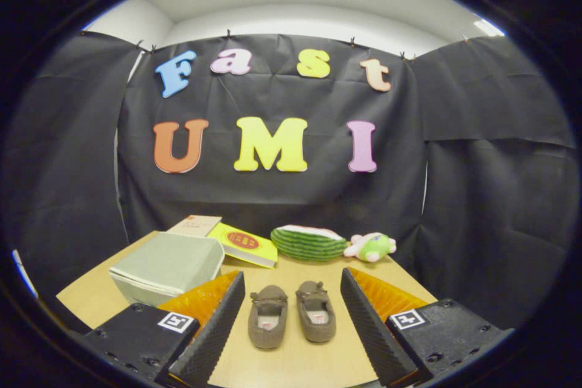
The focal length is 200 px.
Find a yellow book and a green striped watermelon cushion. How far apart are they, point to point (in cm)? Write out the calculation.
Yellow book: pixel (244, 244), depth ≈ 71.8 cm
Green striped watermelon cushion: pixel (307, 242), depth ≈ 71.5 cm
Difference in the image plane ≈ 23.4 cm
Depth difference = 71.8 - 71.5 = 0.3 cm
Total distance = √(difference in the image plane² + depth difference²) = √(23.4² + 0.3²) = 23.4 cm
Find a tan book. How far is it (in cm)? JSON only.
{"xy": [194, 224], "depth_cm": 77.0}
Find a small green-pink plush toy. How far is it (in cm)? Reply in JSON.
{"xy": [372, 246], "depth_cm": 68.0}
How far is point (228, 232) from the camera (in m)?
0.765
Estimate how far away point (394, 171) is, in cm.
99.8
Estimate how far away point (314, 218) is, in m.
1.030
